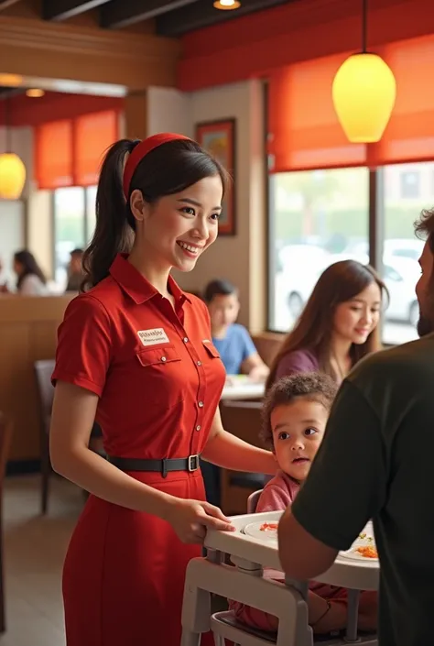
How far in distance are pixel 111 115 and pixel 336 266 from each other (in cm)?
640

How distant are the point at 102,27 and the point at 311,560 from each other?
6245 mm

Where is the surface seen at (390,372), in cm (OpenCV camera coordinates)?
(24, 7, 142)

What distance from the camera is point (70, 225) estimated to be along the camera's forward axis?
1167 cm

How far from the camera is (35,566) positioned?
5.13 m

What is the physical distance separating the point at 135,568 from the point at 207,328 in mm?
582

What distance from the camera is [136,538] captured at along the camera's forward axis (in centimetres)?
213

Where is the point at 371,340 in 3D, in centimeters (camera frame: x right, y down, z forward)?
(62, 7, 404)

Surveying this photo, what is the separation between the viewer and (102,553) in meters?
2.14

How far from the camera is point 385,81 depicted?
474 cm

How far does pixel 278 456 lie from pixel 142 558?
43 centimetres

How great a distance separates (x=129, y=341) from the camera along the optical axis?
211 cm

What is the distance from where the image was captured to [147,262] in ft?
7.29

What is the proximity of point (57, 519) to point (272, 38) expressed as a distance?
11.2 ft

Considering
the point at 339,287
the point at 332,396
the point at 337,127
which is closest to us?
the point at 332,396

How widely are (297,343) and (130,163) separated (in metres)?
1.88

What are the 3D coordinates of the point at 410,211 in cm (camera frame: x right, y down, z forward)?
(119, -69, 617)

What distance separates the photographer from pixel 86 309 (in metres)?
2.10

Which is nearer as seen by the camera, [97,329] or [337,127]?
[97,329]

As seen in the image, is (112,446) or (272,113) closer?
(112,446)

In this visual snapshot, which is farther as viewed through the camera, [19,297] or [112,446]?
[19,297]

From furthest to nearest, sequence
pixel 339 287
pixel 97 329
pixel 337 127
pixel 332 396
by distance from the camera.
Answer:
pixel 337 127 > pixel 339 287 > pixel 332 396 > pixel 97 329

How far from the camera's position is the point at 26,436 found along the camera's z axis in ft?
23.5
